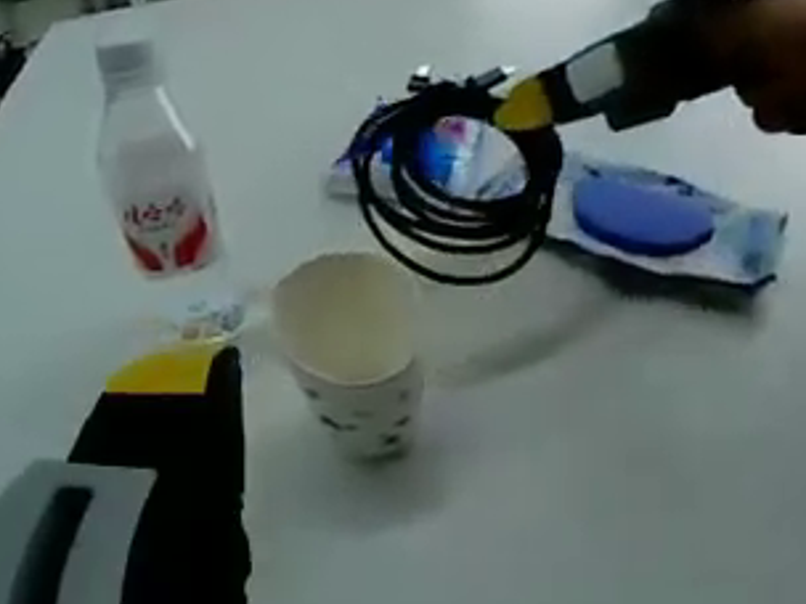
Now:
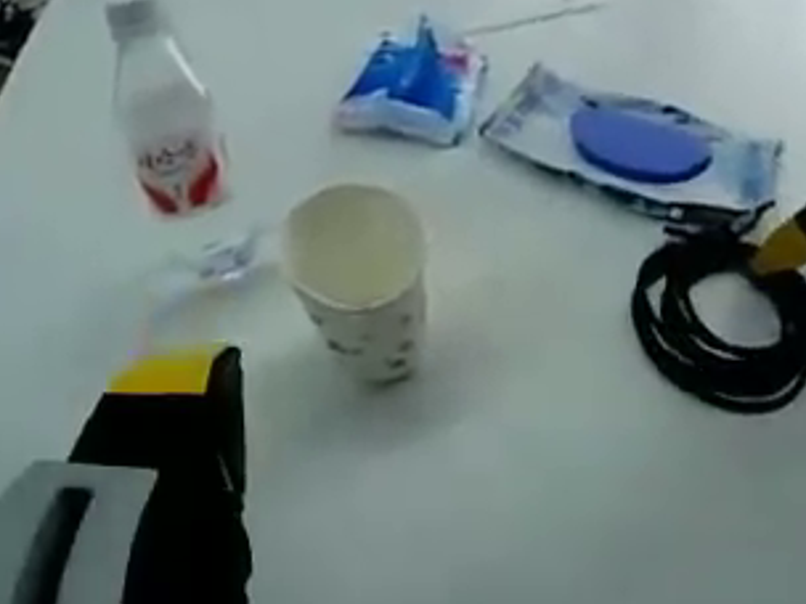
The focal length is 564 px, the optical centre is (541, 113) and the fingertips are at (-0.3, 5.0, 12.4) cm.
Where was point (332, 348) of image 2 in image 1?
[326, 423]
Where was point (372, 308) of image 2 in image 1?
[368, 384]
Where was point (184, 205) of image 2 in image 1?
[169, 264]
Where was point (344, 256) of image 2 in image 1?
[338, 329]
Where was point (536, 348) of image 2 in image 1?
[537, 423]
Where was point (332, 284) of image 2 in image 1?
[326, 359]
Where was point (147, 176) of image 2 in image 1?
[132, 230]
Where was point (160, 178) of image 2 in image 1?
[146, 234]
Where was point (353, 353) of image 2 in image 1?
[348, 429]
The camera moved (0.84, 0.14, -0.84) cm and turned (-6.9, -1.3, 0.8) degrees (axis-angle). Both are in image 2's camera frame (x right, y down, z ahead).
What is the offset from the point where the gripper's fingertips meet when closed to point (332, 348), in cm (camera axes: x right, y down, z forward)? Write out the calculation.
Match in image 1: (326, 423)
Lens distortion: too large to triangulate
Depth ≈ 23.0 cm
Right of the camera ≈ -9.6 cm
Down from the camera ≈ 10.8 cm
Offset = (right, down, depth) - fingertips = (-9.6, 10.8, 23.0) - (-0.3, 5.0, 12.4) = (-9.3, 5.8, 10.6) cm
Between the fingers? no
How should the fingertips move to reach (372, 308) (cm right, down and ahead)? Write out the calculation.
Match in image 1: (368, 384)
Lens distortion: too large to triangulate
Depth ≈ 20.1 cm
Right of the camera ≈ -6.5 cm
Down from the camera ≈ 7.5 cm
Offset = (right, down, depth) - fingertips = (-6.5, 7.5, 20.1) - (-0.3, 5.0, 12.4) = (-6.2, 2.5, 7.7) cm
Between the fingers? no
